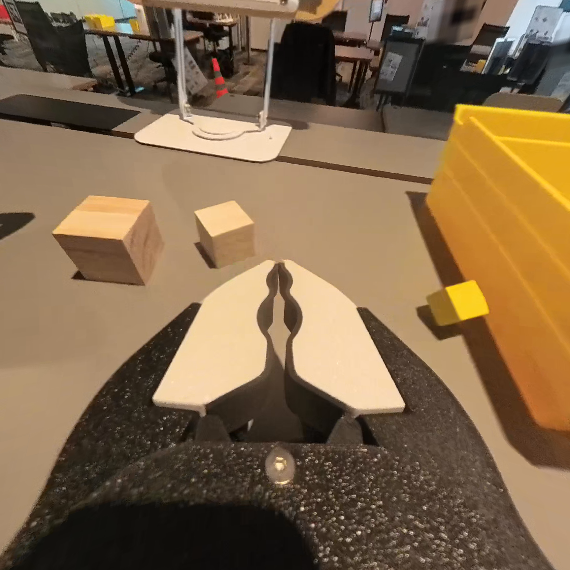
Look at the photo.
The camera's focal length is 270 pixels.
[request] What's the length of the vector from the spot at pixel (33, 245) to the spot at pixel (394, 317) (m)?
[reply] 0.331 m.
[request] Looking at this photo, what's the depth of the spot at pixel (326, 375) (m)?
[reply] 0.070 m.
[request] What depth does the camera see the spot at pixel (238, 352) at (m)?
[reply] 0.075 m.
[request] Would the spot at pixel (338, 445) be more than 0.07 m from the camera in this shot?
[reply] No.
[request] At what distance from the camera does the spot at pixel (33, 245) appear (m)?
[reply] 0.242 m.
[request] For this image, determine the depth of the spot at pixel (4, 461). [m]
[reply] 0.140 m.
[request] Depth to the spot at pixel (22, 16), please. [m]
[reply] 2.501 m.
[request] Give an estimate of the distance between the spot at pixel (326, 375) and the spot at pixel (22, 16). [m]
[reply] 4.439 m.
